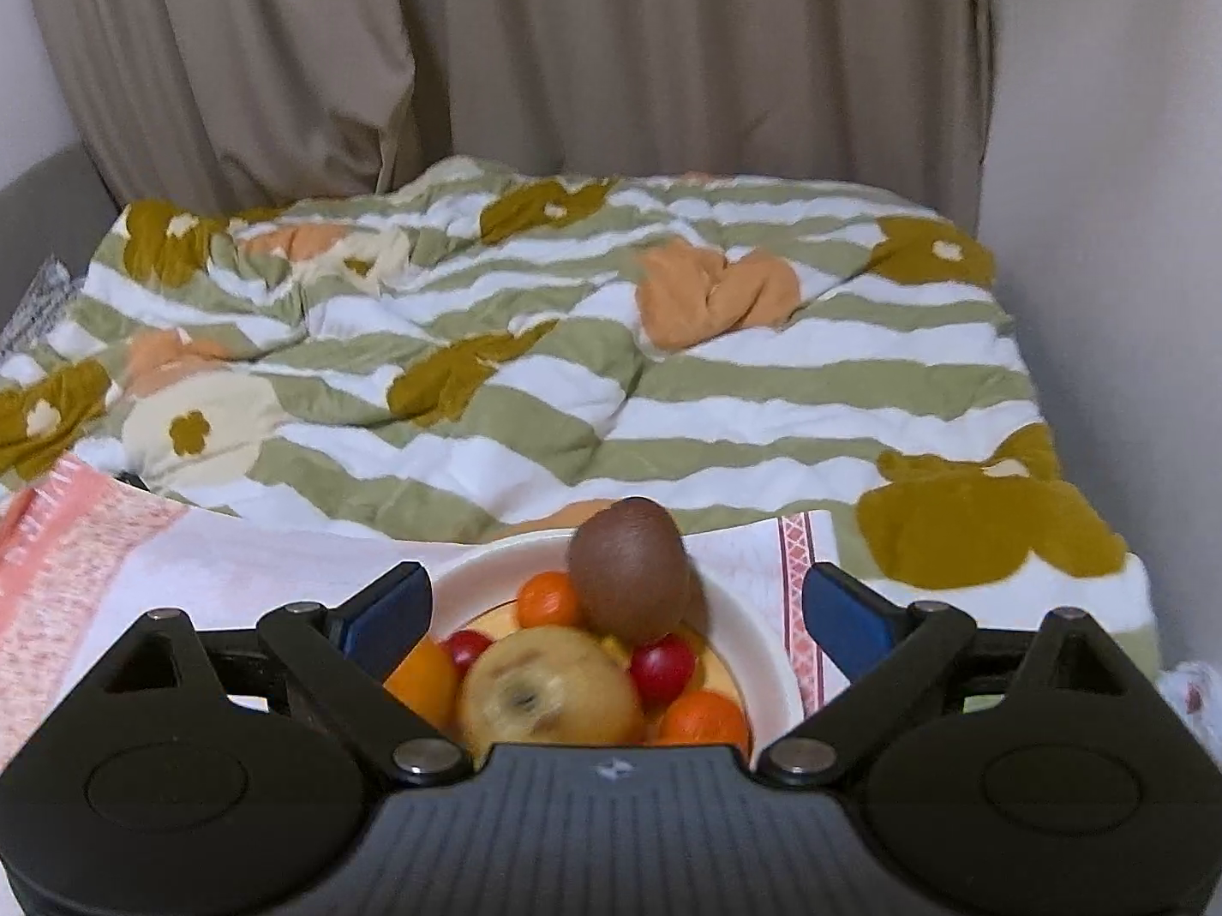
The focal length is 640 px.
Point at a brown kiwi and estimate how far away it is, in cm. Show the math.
Location: (629, 563)
Edges: (605, 510), (660, 637)
Span in the image = sqrt((660 - 605)^2 + (637 - 510)^2) = 138 px
Actual span: about 6.0 cm
Depth = focal length * actual span / span in the image = 640 * 6.0 / 138 = 27.8 cm
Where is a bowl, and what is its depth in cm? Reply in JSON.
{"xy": [482, 582], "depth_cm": 30.4}
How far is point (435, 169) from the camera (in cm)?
122.5
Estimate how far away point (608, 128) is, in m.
1.237
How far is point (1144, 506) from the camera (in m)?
0.569
